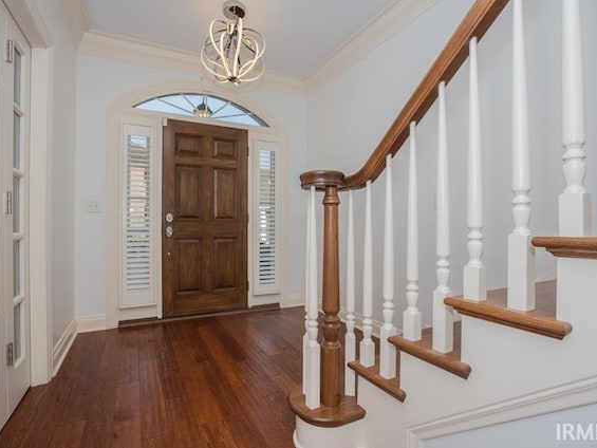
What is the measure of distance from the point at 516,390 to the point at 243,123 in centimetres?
321

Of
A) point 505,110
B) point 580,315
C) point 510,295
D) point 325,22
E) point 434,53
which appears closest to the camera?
point 580,315

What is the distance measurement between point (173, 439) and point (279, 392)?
601mm

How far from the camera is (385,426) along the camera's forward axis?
3.71 ft

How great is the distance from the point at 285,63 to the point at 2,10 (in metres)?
2.38

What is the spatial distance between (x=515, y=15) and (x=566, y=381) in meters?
0.88

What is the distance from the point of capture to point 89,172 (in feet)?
8.50

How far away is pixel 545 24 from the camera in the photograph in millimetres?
1634

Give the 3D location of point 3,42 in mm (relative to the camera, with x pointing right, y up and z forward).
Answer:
(-1411, 867, 1360)

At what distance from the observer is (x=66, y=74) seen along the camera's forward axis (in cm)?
218

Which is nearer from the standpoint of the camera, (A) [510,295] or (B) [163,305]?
(A) [510,295]

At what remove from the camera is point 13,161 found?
1.51m

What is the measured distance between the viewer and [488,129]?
187cm

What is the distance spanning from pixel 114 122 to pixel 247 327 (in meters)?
2.27

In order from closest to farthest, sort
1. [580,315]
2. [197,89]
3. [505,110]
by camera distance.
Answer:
[580,315]
[505,110]
[197,89]

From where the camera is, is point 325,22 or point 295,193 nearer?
point 325,22

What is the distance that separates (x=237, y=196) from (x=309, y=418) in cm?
245

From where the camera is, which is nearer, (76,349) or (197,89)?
(76,349)

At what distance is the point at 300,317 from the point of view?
316 centimetres

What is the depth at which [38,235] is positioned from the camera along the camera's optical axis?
1.69 meters

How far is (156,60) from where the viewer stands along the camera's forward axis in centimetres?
288

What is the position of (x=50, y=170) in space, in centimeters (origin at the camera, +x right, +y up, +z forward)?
(-152, 33, 176)

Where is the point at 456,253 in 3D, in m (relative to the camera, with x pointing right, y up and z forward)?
(1.03, -0.19, 2.02)
